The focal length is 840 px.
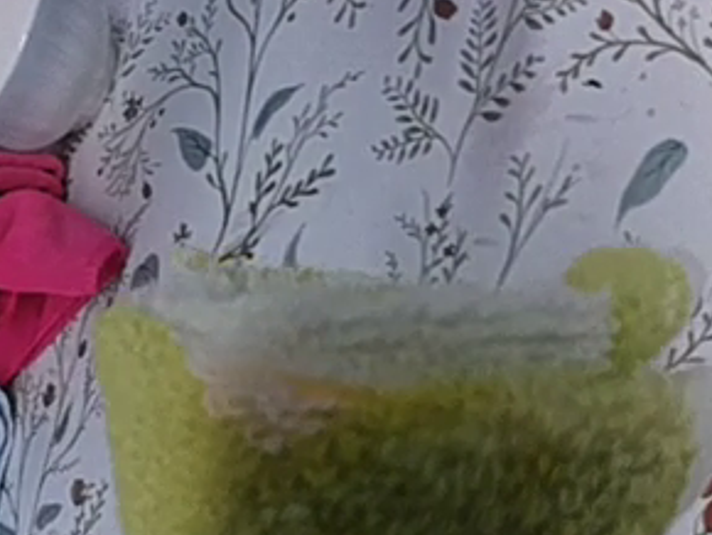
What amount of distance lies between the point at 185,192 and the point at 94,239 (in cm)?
4.2

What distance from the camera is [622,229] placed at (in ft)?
0.680

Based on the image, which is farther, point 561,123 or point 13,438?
point 13,438

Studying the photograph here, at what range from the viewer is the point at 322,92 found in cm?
29.2

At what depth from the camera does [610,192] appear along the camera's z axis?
0.694ft

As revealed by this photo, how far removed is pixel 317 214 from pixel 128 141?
13.4cm

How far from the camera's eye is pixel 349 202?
0.887 feet

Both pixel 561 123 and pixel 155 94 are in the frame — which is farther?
pixel 155 94

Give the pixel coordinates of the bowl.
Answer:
(20, 47)

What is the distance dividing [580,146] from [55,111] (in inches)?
9.56

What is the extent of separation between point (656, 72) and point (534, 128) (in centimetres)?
3.9

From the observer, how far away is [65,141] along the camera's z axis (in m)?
0.408

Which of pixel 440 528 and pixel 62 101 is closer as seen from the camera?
pixel 440 528

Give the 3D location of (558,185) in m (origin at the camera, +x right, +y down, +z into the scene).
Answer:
(0.055, -0.022, 0.222)

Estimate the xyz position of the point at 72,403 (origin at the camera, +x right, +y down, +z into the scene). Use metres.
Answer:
(-0.122, 0.059, 0.344)

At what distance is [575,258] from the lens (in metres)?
0.214

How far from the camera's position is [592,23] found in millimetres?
228

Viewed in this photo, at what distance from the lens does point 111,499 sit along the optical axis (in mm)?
311
